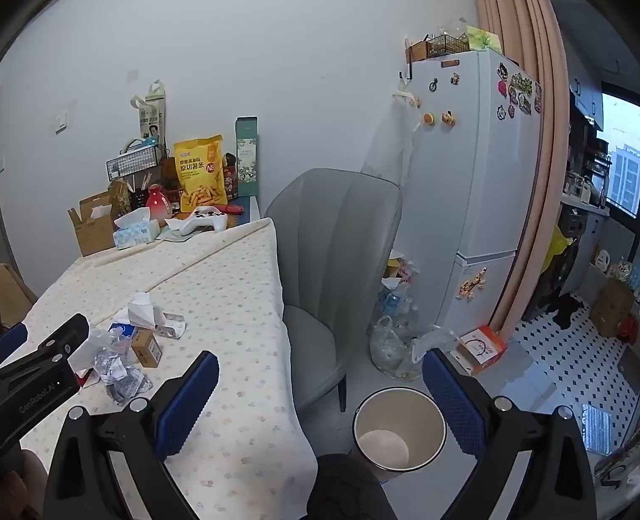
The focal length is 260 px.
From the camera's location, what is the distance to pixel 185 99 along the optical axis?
864 mm

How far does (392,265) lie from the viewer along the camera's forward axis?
1.298 m

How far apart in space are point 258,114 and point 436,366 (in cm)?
118.5

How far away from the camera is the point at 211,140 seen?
2.672 feet

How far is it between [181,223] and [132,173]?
1.431 ft

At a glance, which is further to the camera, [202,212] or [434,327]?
[434,327]

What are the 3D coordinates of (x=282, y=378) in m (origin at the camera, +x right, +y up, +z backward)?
(-0.048, -0.150, -0.302)

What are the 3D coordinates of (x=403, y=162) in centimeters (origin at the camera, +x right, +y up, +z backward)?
(40.5, 48.2, -115.2)

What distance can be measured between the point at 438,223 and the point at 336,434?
3.229ft

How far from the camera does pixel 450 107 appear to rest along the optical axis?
2.656ft

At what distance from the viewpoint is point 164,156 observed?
93.2 cm

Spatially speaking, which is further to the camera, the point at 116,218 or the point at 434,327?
the point at 434,327

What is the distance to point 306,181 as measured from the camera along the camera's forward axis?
0.814 meters

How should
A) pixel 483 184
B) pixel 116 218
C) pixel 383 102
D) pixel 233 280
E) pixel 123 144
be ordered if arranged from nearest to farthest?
pixel 233 280 → pixel 116 218 → pixel 483 184 → pixel 123 144 → pixel 383 102

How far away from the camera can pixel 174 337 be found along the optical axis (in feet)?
1.120

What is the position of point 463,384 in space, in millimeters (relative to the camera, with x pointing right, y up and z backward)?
(51, -43, -73)

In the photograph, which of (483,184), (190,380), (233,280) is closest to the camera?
(190,380)

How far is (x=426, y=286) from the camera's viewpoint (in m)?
1.190

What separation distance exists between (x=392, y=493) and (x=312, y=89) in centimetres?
168.3

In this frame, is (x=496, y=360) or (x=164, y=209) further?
(x=496, y=360)

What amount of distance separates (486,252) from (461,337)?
48.6cm

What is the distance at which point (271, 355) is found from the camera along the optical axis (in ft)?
1.075

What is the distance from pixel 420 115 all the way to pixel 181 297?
117.3 centimetres
